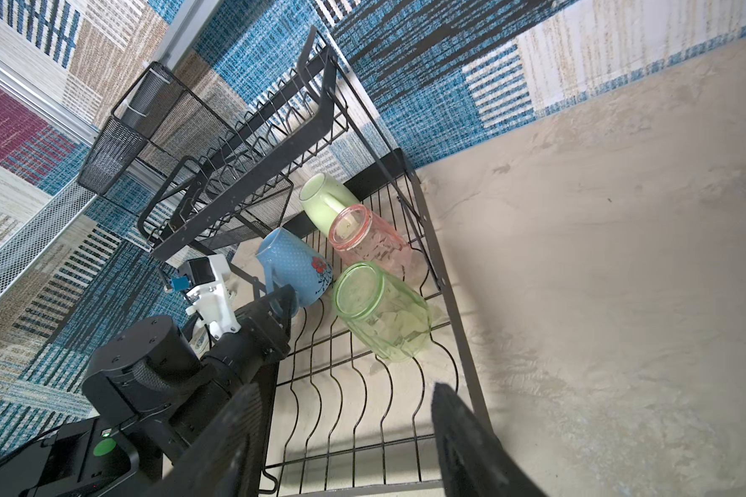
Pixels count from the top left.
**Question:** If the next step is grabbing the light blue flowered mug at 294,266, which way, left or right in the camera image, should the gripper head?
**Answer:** Left.

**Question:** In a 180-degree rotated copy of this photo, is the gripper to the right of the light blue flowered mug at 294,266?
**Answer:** No.

